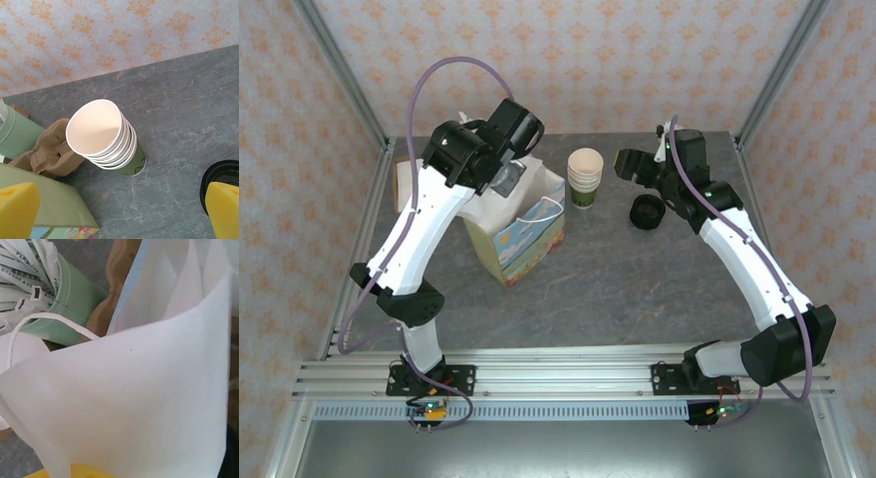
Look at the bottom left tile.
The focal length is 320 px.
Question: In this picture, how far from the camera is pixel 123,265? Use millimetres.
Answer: I'd estimate 404 mm.

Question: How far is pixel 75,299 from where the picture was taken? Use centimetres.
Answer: It's 36.9 cm away.

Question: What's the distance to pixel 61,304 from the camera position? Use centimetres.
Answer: I'd say 34.7 cm.

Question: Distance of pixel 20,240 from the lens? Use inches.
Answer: About 13.3 in.

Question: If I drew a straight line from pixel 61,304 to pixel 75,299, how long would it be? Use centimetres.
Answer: Close to 2.7 cm.

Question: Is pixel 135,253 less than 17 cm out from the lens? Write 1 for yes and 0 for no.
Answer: 0

